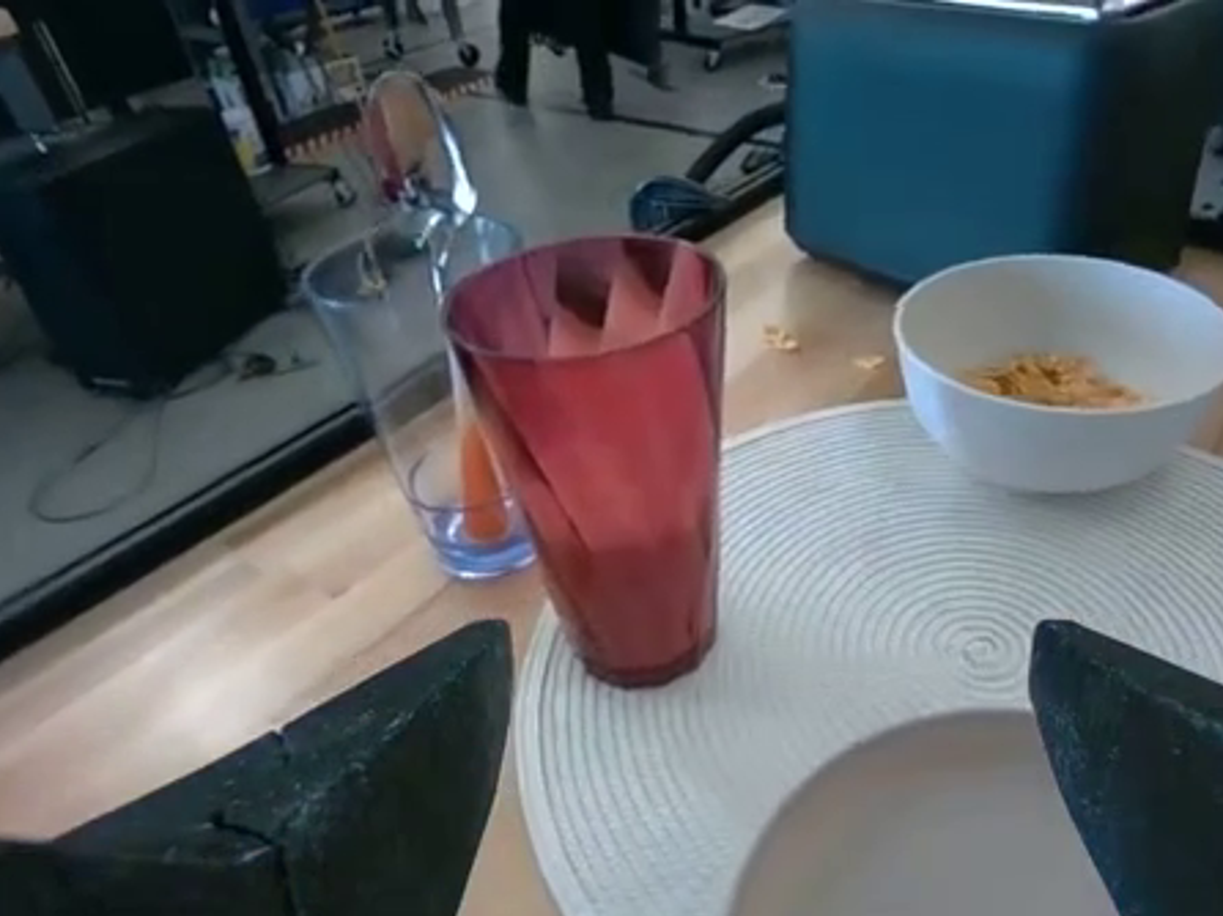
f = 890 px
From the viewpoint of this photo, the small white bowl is 461 mm away.
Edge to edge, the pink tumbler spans 73 mm.
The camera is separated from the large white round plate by 375 mm.
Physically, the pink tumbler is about 160 mm in length.
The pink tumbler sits 270 mm from the camera.
